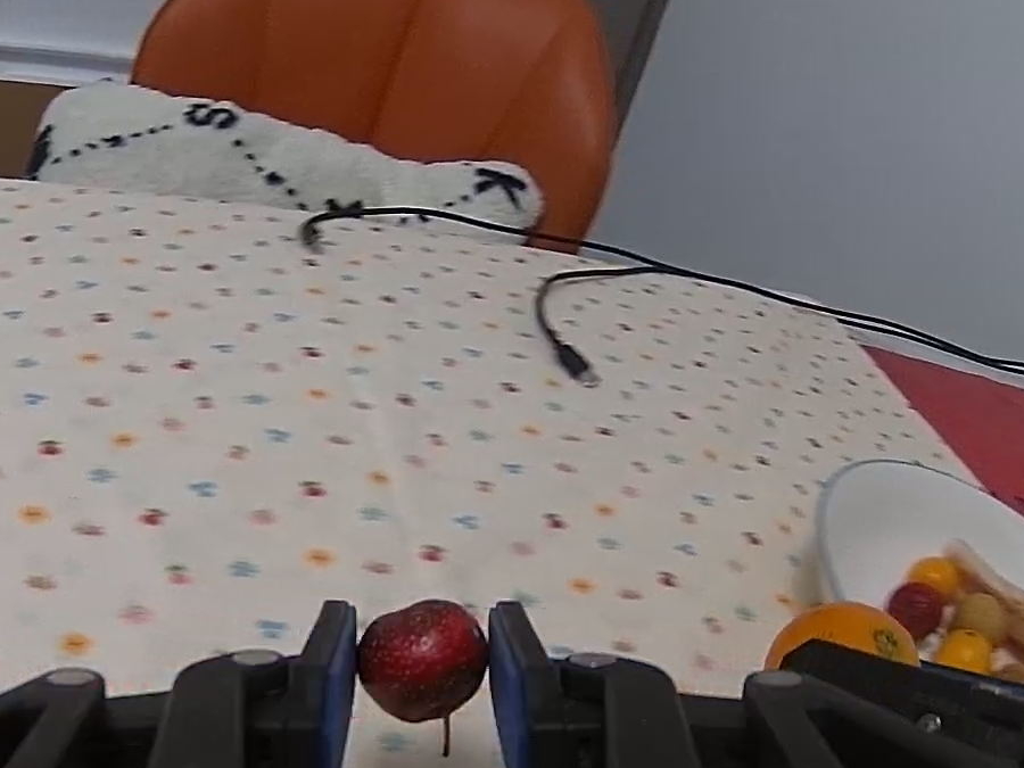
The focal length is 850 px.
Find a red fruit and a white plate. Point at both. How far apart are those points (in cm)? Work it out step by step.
Red fruit: at (421, 654), depth: about 13.8 cm
White plate: at (882, 515), depth: about 32.2 cm
Gap across the image: about 19.3 cm
Depth gap = 32.2 - 13.8 = 18.4 cm
Distance = sqrt(gap across the image^2 + depth gap^2) = sqrt(19.3^2 + 18.4^2) = 26.7 cm
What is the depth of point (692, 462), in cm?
36.0
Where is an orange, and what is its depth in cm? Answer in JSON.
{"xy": [844, 624], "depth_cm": 16.5}
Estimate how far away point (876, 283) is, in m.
1.094
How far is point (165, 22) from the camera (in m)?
0.726
